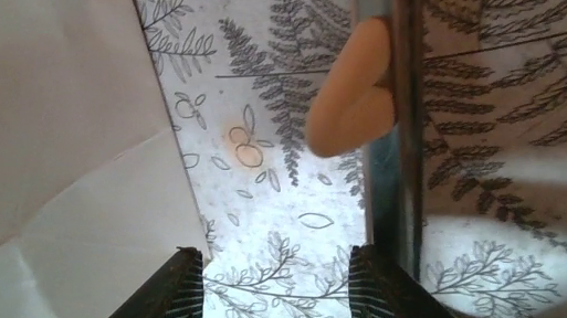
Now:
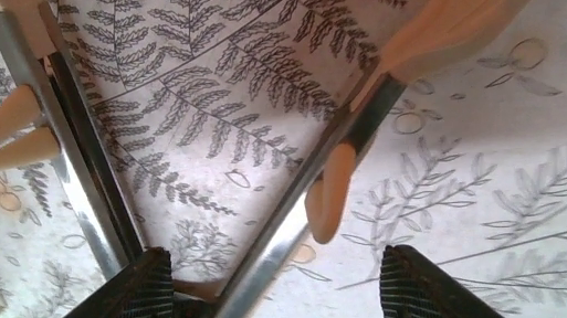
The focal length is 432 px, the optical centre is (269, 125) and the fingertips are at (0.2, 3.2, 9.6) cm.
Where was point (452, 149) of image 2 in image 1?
out of view
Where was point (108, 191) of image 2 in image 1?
[415, 181]
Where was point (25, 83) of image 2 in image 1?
[381, 16]
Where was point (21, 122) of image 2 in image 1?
[371, 77]
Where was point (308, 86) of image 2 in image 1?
out of view
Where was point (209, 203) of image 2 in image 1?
[544, 232]
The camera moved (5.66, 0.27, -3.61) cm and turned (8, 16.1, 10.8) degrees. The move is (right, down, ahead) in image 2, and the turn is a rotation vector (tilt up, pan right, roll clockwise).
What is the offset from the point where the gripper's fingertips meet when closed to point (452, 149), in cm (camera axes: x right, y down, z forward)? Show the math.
Match in image 1: out of view, so can't triangulate
Depth by eye: about 12.1 cm
Right of the camera = (x - centre x) * depth / focal length = (452 - 269) * 12.1 / 432 = 5.1 cm
Down from the camera = (y - centre y) * depth / focal length = (149 - 125) * 12.1 / 432 = 0.7 cm
From the fingertips = (right, down, depth) - fingertips = (5.1, 0.7, 12.1) - (0.2, 3.2, 9.6) = (4.9, -2.5, 2.5) cm
Between the fingers? no
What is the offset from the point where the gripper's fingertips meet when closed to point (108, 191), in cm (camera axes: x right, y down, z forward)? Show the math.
Match in image 1: (415, 181)
Lens distortion: small
Without the rotation = (415, 181) rotated by (-8, -16.1, -10.8) degrees = (304, 222)
Disparity in x = 304 - 108 = 196 px
Pixels from centre = 304 - 269 = 35 px
Depth = (focal length * move right - pixels from centre * move ahead) / disparity = (432 * 5.66 - 35 * (-3.61)) / 196 = (2445.12 - (-126.35)) / 196 = 2571.47 / 196 = 13.1 cm
Right of the camera = (x - centre x) * depth / focal length = (108 - 269) * 13.1 / 432 = -4.9 cm
Down from the camera = (y - centre y) * depth / focal length = (191 - 125) * 13.1 / 432 = 2.0 cm
From the fingertips = (right, down, depth) - fingertips = (-4.9, 2.0, 13.1) - (0.2, 3.2, 9.6) = (-5.1, -1.2, 3.5) cm
Between the fingers? no
